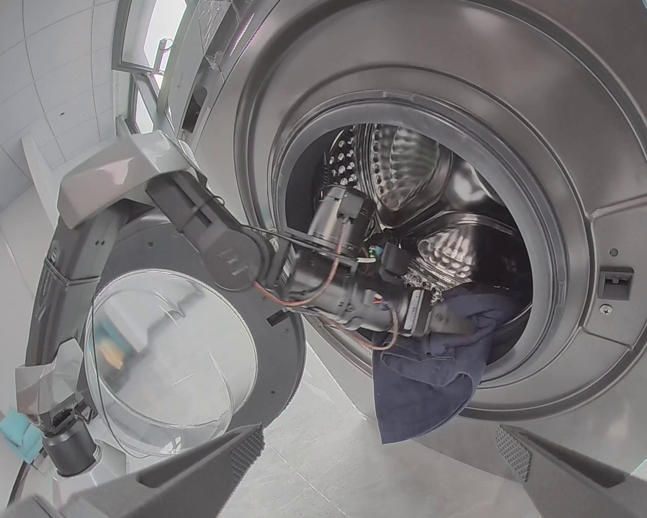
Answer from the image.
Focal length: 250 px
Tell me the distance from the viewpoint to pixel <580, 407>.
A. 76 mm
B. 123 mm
B
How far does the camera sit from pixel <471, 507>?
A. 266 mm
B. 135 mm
A
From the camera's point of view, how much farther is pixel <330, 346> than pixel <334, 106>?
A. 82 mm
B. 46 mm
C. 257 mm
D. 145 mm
C
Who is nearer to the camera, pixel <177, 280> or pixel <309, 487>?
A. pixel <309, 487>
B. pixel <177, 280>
B
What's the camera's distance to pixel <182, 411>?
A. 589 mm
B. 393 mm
B
